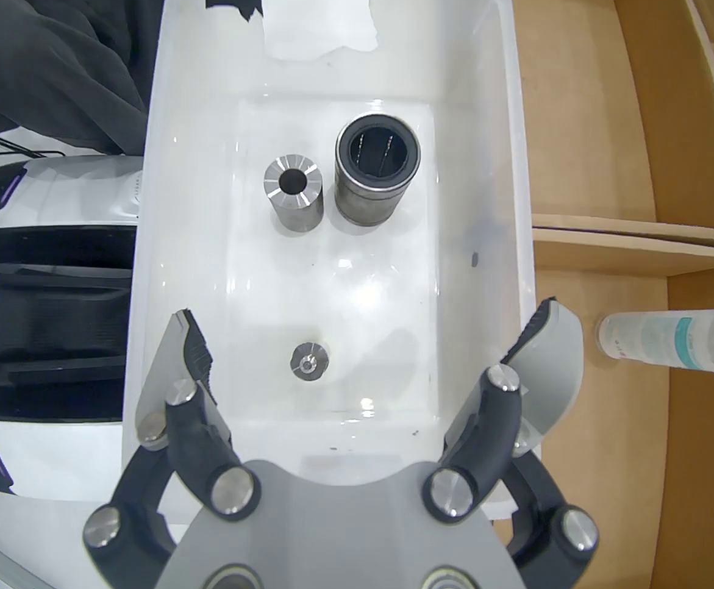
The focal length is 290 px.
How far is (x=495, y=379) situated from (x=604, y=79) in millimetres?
368

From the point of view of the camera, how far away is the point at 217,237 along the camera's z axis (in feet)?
0.756

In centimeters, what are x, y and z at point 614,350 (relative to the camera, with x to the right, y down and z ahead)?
(21.0, 4.6, 22.7)

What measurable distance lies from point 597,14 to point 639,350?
0.351 meters

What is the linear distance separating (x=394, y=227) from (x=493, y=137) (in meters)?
0.099

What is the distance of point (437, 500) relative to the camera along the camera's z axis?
5.4cm

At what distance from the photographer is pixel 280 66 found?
8.49 inches

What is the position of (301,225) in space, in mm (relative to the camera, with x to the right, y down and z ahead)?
(-44, -53, 223)

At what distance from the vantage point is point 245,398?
229 millimetres

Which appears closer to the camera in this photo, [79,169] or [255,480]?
[255,480]

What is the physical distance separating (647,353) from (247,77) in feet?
1.223

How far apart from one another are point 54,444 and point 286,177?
562 mm

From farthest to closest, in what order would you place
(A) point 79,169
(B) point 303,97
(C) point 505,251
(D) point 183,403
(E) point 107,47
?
(A) point 79,169
(E) point 107,47
(B) point 303,97
(C) point 505,251
(D) point 183,403

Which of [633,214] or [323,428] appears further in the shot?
[633,214]

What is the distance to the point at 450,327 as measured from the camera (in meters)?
0.231

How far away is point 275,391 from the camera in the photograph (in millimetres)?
231

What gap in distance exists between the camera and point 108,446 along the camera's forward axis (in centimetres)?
42.2

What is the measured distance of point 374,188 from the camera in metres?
0.172

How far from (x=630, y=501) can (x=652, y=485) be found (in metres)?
0.028

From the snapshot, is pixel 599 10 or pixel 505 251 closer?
pixel 505 251

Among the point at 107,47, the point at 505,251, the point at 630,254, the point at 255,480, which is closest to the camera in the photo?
the point at 255,480

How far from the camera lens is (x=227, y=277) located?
0.762 feet

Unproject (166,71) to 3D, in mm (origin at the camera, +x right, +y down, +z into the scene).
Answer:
(-99, -116, 142)
